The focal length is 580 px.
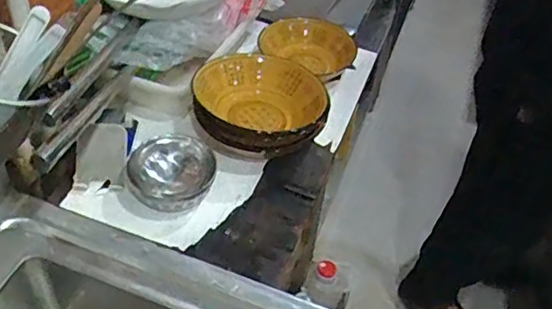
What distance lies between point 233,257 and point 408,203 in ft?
3.250

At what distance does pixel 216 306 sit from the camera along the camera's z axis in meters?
0.693

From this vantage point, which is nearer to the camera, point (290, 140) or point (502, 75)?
point (290, 140)

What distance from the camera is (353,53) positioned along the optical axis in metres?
1.029

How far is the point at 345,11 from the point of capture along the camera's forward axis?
1319 mm

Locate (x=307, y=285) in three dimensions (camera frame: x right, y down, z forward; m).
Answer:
(0.066, 0.278, 1.232)

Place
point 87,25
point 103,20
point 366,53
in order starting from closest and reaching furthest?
point 87,25 → point 103,20 → point 366,53

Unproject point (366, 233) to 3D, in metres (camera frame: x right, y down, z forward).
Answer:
(0.258, 0.225, 1.657)

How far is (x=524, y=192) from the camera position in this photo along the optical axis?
1416 mm

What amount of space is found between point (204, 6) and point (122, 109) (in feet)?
0.665

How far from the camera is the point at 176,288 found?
71.0 cm

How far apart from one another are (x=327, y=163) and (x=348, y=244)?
0.839 metres

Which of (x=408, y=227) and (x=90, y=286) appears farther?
(x=408, y=227)

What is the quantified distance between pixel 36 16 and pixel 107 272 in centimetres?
31.4

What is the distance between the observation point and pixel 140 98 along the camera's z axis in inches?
35.22

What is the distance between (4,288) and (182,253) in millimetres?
226

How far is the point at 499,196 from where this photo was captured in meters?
1.444

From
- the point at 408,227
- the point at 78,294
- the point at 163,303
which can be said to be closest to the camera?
the point at 163,303

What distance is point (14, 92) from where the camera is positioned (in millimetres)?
596

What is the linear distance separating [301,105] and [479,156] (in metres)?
0.656

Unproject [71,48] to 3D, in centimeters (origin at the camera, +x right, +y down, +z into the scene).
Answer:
(-20.4, -10.6, 58.2)

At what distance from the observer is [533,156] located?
131.7 cm

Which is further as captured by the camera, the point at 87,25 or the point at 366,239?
the point at 366,239
